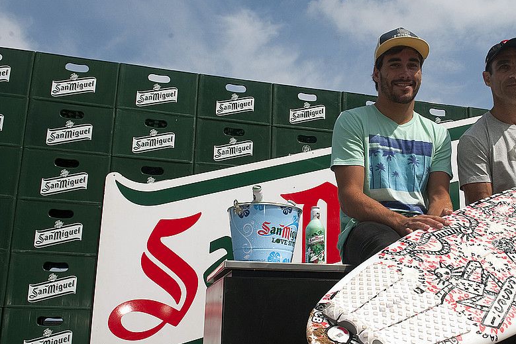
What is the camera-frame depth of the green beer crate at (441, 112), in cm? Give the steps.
Edges: (414, 109), (468, 116)
Physical span parallel to the image plane ~ 37.2 cm
Span in pixels = sqrt((468 - 414)**2 + (116 - 109)**2) = 54 px
Focal length ~ 590 px
Distance from the camera = focal length * physical span / span in pixels = 590 * 37.2 / 54 = 406.4 cm
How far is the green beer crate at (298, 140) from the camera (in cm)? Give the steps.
Edges: (271, 142), (331, 142)
Physical span parallel to the image plane ~ 37.3 cm
Span in pixels = 331 - 271 = 60 px
Distance from the camera = focal length * physical span / span in pixels = 590 * 37.3 / 60 = 366.8 cm
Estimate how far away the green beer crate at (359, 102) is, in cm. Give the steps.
Edges: (341, 98), (375, 101)
Physical span parallel to the image plane ~ 22.0 cm
Span in pixels = sqrt((375 - 341)**2 + (101 - 98)**2) = 34 px
Distance from the camera = focal length * physical span / span in pixels = 590 * 22.0 / 34 = 381.8 cm
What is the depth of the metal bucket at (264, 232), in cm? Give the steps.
Edges: (230, 231), (298, 231)
Physical span parallel to the image plane ~ 23.2 cm
Span in pixels = 298 - 230 = 68 px
Distance from the camera = focal length * physical span / span in pixels = 590 * 23.2 / 68 = 201.3 cm
